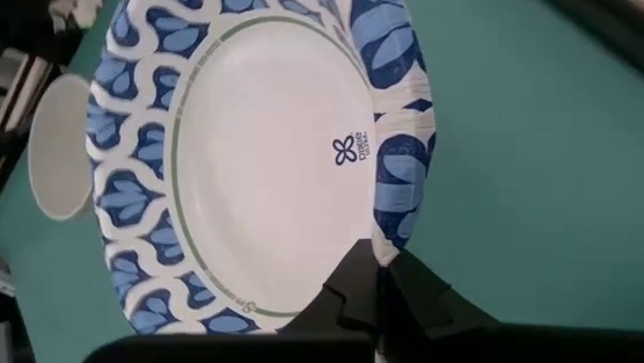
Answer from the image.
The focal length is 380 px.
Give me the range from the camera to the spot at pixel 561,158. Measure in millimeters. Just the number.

230

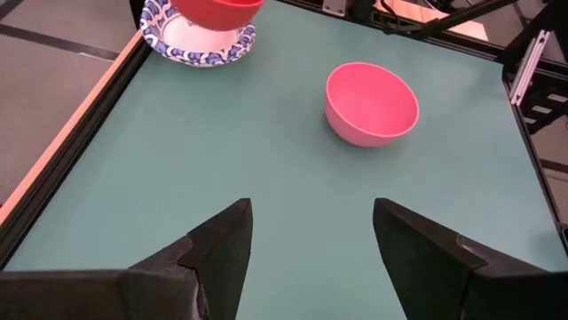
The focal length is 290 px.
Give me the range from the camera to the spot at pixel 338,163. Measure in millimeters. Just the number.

458

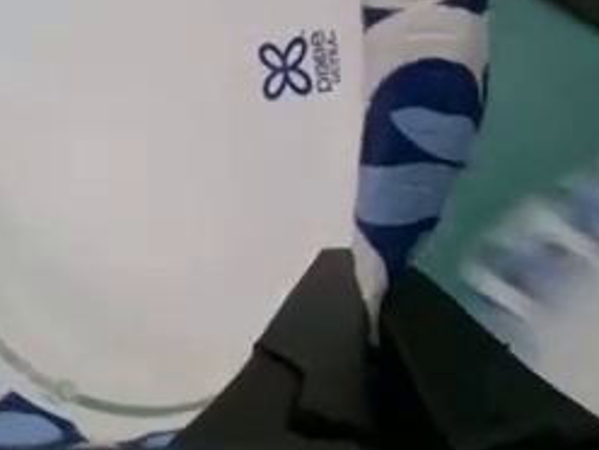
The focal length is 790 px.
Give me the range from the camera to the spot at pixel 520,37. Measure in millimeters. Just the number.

296

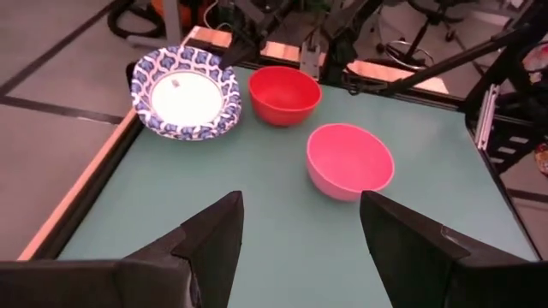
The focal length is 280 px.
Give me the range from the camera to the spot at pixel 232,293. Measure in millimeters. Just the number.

362

